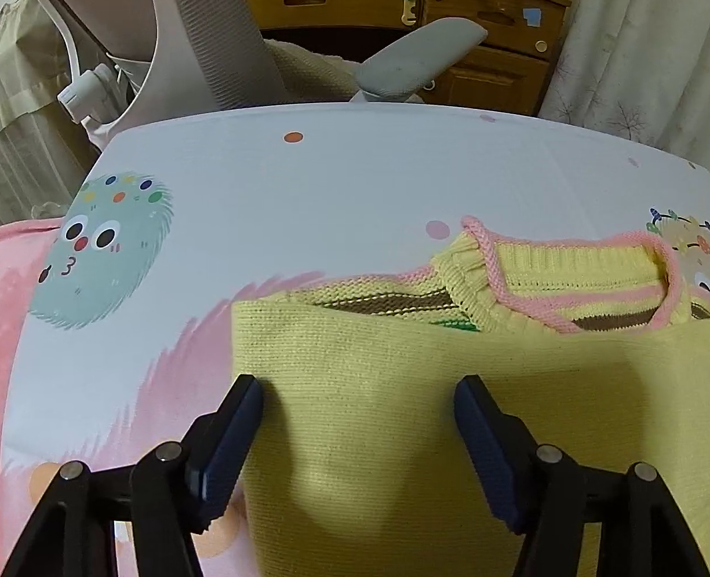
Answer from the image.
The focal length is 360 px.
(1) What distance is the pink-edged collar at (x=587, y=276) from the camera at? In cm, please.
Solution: Around 16.0 centimeters.
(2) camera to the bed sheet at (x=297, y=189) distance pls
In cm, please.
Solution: I'd estimate 19.3 centimeters.
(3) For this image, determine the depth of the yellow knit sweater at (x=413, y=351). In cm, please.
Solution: Approximately 12.4 centimeters.
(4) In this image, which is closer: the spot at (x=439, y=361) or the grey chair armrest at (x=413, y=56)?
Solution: Looks like the spot at (x=439, y=361).
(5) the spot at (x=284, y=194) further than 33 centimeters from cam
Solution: No.
